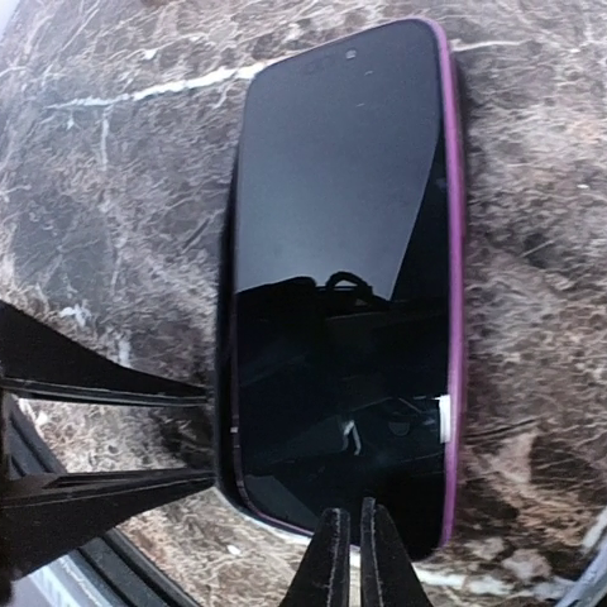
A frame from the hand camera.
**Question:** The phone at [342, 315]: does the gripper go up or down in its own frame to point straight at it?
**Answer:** up

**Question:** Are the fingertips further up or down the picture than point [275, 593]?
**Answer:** up

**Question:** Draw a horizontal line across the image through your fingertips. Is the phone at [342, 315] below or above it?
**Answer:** above

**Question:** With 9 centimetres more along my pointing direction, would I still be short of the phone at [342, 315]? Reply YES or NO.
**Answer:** NO

